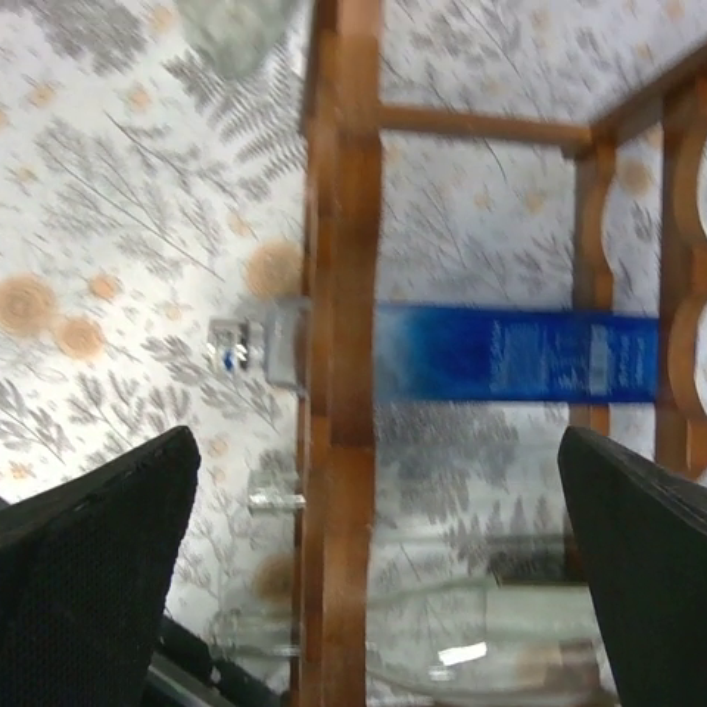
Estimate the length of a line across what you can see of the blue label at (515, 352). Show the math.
Physical span ~ 5.6 cm
Edges: (515, 400), (516, 309)
Span in pixels = sqrt((516 - 515)**2 + (400 - 309)**2) = 91 px
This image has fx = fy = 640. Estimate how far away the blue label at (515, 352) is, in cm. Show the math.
Depth = focal length * physical span / span in pixels = 640 * 5.6 / 91 = 39.4 cm
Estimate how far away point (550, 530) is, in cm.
49.1
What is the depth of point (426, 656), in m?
0.476
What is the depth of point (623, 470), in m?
0.112
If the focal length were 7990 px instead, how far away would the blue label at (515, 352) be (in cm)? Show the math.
Depth = focal length * physical span / span in pixels = 7990 * 5.6 / 91 = 491.7 cm
